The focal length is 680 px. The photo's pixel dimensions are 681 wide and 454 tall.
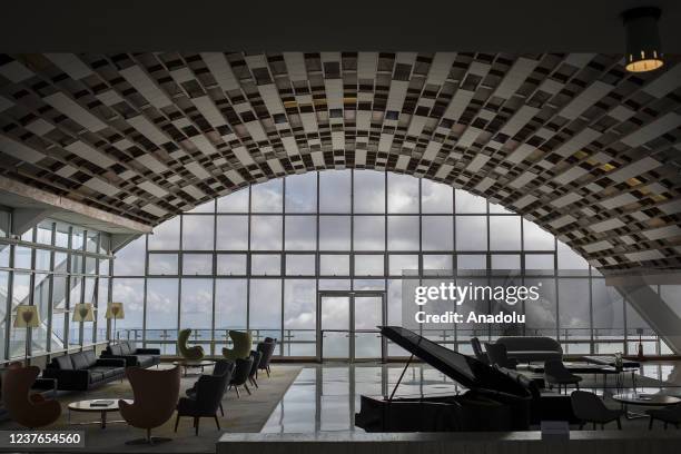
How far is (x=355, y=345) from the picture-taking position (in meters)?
19.4

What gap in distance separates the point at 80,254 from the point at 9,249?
359 centimetres

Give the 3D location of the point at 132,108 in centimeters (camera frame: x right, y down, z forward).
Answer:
(-350, -200, 1148)

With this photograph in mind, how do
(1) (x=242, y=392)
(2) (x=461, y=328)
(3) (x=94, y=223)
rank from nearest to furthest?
1. (1) (x=242, y=392)
2. (3) (x=94, y=223)
3. (2) (x=461, y=328)

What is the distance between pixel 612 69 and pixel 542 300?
11.0 m

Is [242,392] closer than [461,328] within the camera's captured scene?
Yes

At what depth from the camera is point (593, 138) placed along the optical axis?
1270 cm

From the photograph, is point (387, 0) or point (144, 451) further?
point (144, 451)

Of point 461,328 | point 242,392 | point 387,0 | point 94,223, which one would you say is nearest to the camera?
point 387,0

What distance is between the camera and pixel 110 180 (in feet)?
47.5

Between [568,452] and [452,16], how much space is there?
8.62ft

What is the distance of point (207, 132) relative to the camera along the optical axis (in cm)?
1416

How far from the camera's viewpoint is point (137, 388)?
8398 mm

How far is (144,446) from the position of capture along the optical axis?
812 centimetres

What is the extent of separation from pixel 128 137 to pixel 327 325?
9.00 m

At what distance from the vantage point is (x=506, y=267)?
19797 millimetres

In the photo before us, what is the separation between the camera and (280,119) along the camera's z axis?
14.5 meters

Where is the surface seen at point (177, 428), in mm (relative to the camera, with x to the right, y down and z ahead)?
(-2208, 2735, 9219)

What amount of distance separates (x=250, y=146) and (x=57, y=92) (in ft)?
21.1

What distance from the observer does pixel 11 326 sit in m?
13.0

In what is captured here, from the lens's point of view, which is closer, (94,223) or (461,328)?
(94,223)

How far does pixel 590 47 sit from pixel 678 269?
14.5 meters

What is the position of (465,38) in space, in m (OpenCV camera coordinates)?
(0.72, -1.08, 3.89)
